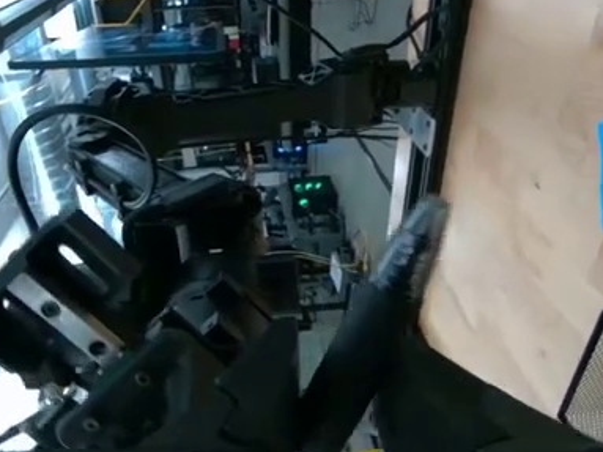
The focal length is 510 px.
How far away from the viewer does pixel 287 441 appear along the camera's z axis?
7.8cm

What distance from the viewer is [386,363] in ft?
0.29

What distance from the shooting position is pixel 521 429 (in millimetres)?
60

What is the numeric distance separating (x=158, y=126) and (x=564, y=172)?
1.227 ft

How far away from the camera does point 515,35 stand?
0.48m

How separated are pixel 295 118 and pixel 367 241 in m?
3.79

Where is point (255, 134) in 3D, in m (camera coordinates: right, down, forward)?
(-0.051, -0.100, 0.565)

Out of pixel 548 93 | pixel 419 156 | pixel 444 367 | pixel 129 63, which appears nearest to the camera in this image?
pixel 444 367

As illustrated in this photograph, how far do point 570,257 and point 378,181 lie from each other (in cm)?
347.8

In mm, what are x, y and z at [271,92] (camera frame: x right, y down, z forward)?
(-34, -145, 561)

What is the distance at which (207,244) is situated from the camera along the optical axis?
0.30m

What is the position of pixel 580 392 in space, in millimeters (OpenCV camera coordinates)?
(193, 116, 356)

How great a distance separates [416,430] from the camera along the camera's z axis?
0.248 ft

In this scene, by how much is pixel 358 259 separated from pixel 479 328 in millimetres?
4204

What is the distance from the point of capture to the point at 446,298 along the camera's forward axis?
684 millimetres

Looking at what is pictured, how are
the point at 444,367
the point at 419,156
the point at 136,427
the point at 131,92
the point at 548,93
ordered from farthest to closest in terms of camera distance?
1. the point at 419,156
2. the point at 131,92
3. the point at 548,93
4. the point at 136,427
5. the point at 444,367

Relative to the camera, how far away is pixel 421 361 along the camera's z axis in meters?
0.08

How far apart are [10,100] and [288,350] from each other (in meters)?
4.88

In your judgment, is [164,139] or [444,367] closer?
[444,367]

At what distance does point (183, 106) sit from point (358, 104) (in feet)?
0.67

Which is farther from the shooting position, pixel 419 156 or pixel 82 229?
pixel 419 156

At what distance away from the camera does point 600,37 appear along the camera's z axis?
0.38 m

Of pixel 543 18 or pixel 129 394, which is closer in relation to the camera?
pixel 129 394
